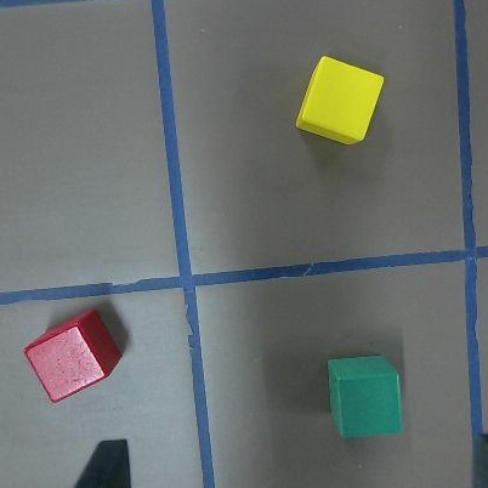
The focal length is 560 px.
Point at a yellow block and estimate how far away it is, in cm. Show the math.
Position in the image: (342, 92)
Opposite edges: (308, 90), (372, 113)
Apparent span = sqrt((372 - 308)^2 + (113 - 90)^2) = 68 px
Real span: about 5.0 cm
Depth = focal length * real span / apparent span = 560 * 5.0 / 68 = 41.2 cm
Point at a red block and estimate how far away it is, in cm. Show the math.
Position in the image: (75, 355)
Opposite edges: (37, 374), (110, 337)
Apparent span = sqrt((110 - 37)^2 + (374 - 337)^2) = 82 px
Real span: about 6.3 cm
Depth = focal length * real span / apparent span = 560 * 6.3 / 82 = 43.0 cm
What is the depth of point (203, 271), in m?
0.474
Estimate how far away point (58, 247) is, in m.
0.469
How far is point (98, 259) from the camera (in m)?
0.471
